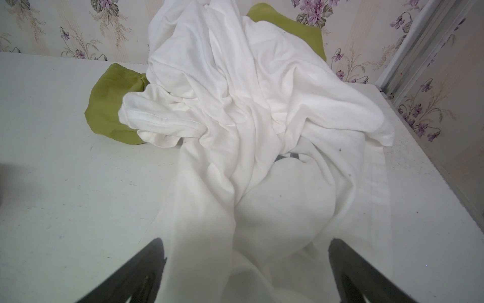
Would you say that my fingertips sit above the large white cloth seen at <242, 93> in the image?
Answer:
no
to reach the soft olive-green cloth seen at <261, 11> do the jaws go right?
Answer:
yes
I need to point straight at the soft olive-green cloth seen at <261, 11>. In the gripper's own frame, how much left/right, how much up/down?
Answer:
3 centimeters right and 14 centimeters up
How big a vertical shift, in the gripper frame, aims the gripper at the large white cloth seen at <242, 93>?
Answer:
5 centimeters up
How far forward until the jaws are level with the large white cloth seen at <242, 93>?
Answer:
15 centimeters
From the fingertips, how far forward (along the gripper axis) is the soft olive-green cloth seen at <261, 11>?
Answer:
23 centimeters
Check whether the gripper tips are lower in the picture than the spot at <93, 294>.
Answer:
no
